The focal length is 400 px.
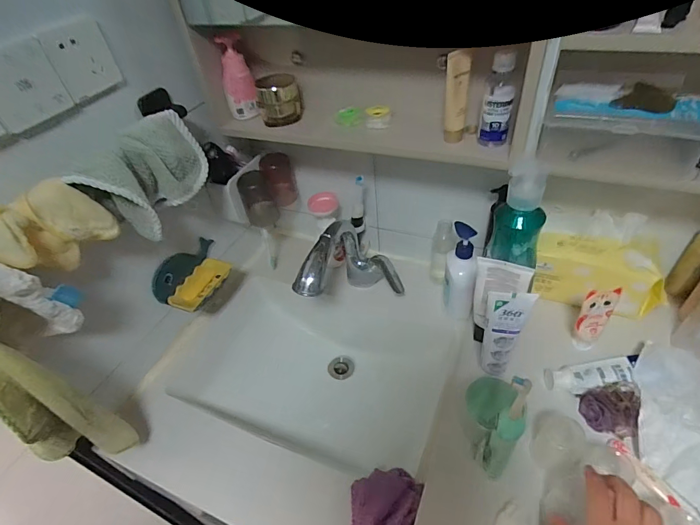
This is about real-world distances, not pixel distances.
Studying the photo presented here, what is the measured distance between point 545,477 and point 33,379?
61.1 centimetres

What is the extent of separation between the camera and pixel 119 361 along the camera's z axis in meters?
0.642

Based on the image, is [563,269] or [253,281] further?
[253,281]

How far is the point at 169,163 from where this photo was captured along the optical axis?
550 millimetres

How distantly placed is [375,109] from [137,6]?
1.133 feet

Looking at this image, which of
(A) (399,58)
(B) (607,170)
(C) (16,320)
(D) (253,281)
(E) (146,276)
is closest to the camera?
(C) (16,320)

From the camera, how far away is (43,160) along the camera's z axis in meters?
0.405

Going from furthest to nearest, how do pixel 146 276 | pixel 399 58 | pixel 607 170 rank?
1. pixel 146 276
2. pixel 399 58
3. pixel 607 170

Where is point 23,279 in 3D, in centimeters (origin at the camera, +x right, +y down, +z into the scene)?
(-33.1, 1.8, 40.5)

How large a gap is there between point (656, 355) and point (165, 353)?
0.780 meters

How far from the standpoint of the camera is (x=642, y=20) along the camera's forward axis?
391 millimetres

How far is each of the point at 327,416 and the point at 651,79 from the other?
0.821 meters

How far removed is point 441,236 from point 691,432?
17.29 inches

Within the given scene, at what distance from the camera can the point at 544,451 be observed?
502 mm

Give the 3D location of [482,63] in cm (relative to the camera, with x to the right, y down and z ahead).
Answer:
(17.2, -25.8, 51.8)

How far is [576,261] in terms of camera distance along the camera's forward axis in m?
0.600

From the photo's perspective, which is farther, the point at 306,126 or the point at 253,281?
the point at 253,281

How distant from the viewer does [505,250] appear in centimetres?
55.5

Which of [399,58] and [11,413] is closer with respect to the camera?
[11,413]

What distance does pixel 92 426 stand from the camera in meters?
0.520

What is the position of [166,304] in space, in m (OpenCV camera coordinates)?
(-0.322, 0.074, 0.702)

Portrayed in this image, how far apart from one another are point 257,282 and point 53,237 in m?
0.430

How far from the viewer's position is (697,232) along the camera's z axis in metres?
0.593
